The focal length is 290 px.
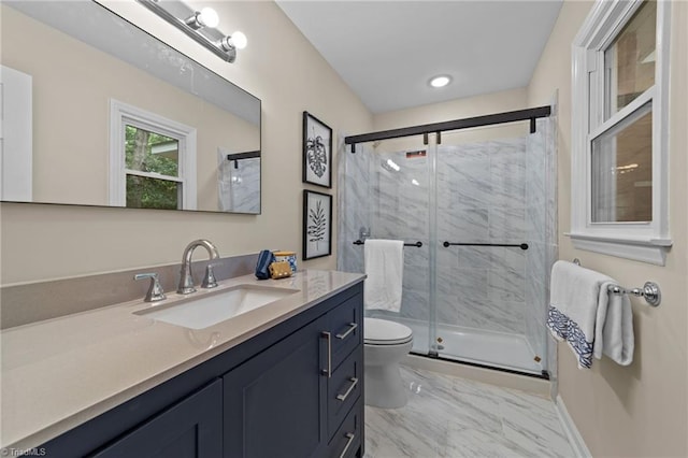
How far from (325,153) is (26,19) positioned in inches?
63.8

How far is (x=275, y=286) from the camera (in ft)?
3.95

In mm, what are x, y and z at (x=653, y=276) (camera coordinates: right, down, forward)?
(946, 146, 879)

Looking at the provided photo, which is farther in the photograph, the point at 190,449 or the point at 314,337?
the point at 314,337

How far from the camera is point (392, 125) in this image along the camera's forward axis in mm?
3229

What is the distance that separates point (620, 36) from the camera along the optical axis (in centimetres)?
119

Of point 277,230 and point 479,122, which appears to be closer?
point 277,230

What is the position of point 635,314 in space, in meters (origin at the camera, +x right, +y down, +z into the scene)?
(1.00, 0.29, 0.99)

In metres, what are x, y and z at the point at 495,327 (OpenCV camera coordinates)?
(1.36, 0.88, 2.58)

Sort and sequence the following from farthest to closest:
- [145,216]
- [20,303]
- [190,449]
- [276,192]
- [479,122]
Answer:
1. [479,122]
2. [276,192]
3. [145,216]
4. [20,303]
5. [190,449]

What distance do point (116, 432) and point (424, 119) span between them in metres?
3.24

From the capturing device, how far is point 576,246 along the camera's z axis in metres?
1.47

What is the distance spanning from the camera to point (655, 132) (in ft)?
2.79

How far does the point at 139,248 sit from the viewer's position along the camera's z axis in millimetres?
1000

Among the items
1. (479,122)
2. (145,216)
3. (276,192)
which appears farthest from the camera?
(479,122)

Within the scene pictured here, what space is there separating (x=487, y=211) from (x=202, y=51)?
2345mm

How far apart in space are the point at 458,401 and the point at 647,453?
41.0 inches

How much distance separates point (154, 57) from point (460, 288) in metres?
2.67

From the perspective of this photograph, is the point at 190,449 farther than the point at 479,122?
No

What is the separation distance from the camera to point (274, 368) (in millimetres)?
785

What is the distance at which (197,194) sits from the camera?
120 cm

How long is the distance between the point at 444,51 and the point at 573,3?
776 millimetres

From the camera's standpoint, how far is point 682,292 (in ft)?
2.49
